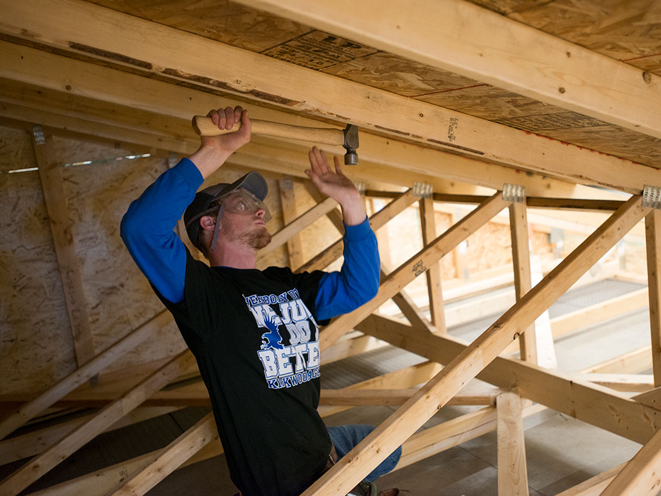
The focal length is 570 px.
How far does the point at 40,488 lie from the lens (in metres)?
3.14

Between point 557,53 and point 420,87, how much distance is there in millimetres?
441

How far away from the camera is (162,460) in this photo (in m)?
2.05

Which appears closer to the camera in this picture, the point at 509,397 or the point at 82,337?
the point at 509,397

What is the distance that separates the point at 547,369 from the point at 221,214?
1.91 metres

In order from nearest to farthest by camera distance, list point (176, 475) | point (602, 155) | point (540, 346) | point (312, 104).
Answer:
point (312, 104) → point (602, 155) → point (176, 475) → point (540, 346)

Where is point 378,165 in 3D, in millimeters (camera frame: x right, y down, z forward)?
(300, -517, 3576)

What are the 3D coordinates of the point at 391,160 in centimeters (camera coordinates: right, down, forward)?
(28, -40, 263)

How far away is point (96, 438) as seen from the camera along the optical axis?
3.70m

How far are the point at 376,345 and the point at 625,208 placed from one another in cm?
268

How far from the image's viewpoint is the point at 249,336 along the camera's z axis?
1.82 metres

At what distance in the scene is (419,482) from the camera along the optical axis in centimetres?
291

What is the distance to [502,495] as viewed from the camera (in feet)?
8.18

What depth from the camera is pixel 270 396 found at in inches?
71.5

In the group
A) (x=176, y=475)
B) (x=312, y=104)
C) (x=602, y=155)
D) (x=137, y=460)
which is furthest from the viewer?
(x=176, y=475)

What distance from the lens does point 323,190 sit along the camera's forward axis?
6.72 ft

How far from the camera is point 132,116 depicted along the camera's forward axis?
299 centimetres

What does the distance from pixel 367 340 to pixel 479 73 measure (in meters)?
3.54

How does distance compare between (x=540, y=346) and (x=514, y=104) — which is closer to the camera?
(x=514, y=104)

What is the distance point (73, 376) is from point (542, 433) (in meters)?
2.66

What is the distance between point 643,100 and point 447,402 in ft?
3.50

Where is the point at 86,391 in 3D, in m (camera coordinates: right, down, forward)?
(-1.75, 1.02, 4.11)
